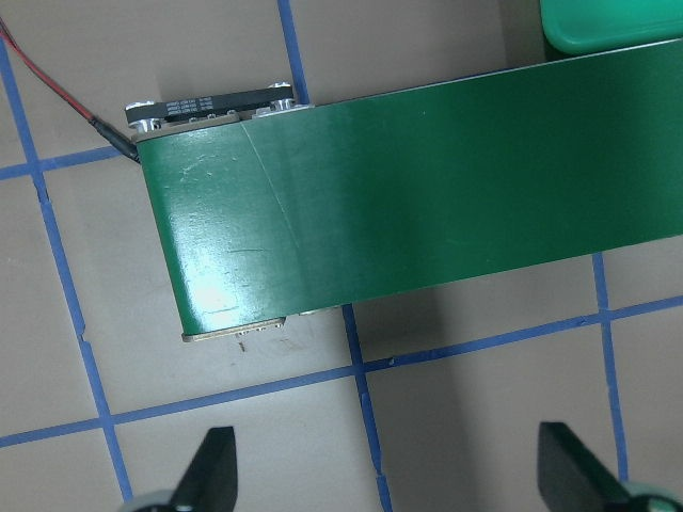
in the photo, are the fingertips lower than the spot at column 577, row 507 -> No.
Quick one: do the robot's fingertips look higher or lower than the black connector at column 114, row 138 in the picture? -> The robot's fingertips are lower in the picture.
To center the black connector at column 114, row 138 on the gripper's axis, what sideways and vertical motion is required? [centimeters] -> The gripper should go 21.0 cm to the left and 12.9 cm up.
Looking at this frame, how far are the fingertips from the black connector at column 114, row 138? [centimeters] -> 36.9 cm from the fingertips.
